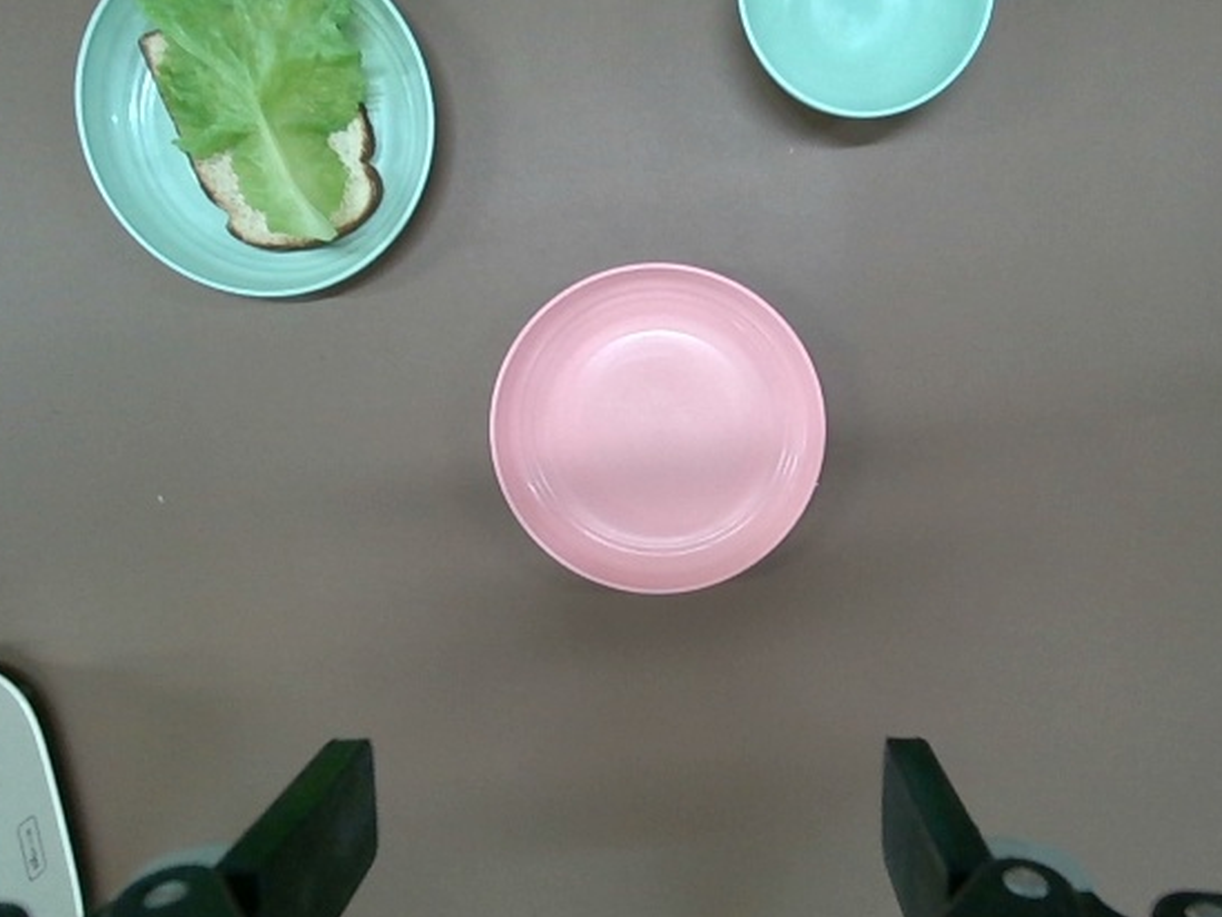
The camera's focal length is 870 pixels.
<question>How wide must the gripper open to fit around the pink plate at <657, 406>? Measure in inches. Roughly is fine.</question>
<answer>8</answer>
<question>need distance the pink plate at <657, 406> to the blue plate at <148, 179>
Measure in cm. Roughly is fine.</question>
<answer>33</answer>
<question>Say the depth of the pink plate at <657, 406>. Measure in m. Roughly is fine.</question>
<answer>0.53</answer>
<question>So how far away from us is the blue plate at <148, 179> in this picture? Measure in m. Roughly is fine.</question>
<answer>0.50</answer>
